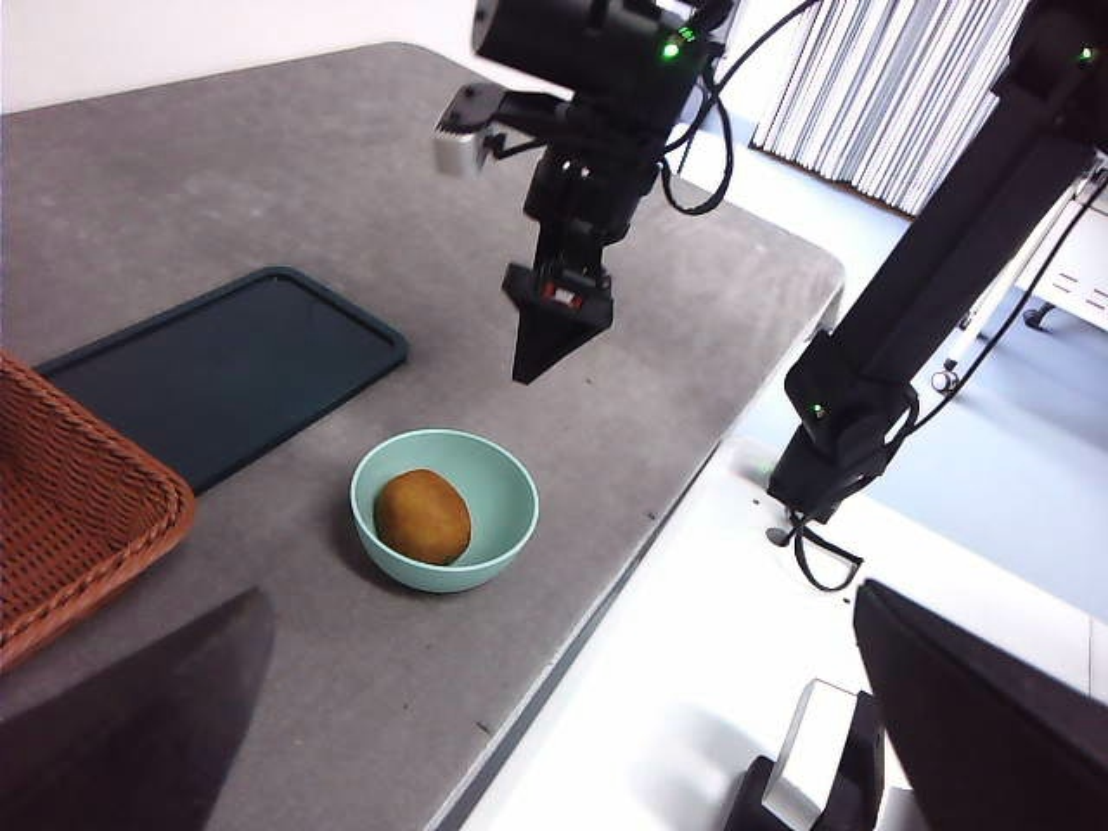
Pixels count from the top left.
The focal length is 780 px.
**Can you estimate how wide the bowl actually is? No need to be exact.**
12cm

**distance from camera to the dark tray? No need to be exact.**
60cm

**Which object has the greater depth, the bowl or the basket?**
the bowl

